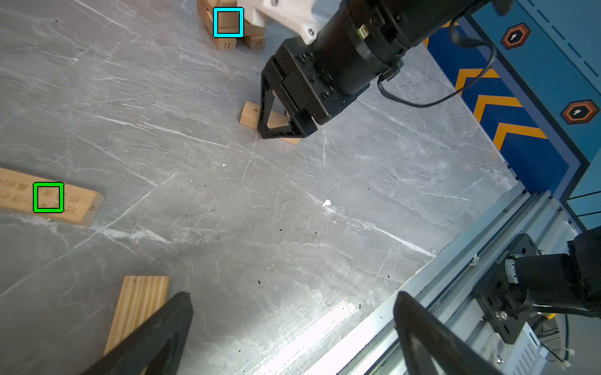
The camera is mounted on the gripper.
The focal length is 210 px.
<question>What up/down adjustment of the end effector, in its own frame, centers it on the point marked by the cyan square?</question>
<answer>up by 13.7 cm</answer>
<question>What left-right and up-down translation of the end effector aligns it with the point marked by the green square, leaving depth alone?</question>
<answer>left by 18.1 cm, up by 0.8 cm</answer>
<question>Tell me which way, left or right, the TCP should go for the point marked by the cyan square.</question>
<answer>left</answer>
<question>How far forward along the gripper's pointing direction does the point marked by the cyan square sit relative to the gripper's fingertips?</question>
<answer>25.8 cm</answer>
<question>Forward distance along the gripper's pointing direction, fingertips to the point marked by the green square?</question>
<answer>7.7 cm</answer>
